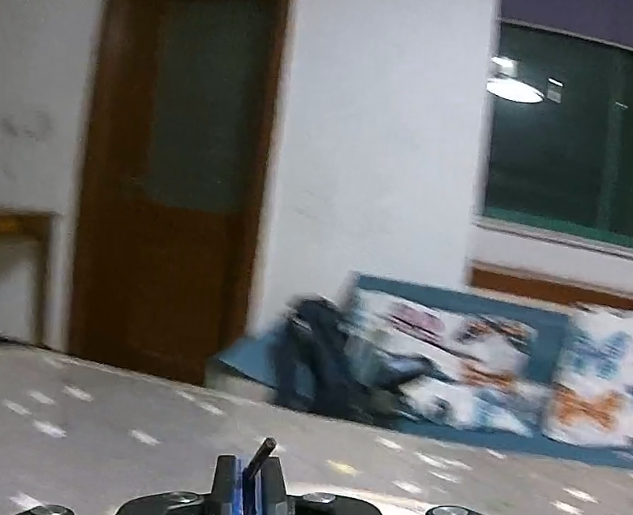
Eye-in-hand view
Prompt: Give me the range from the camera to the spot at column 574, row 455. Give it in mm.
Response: about 1603mm

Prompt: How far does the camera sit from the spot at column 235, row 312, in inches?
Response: about 93in

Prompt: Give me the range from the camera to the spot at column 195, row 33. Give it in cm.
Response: about 258cm

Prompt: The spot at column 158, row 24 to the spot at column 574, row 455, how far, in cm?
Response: about 244cm

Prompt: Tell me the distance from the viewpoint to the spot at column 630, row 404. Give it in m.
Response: about 1.73m

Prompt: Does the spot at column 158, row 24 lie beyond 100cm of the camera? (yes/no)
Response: yes

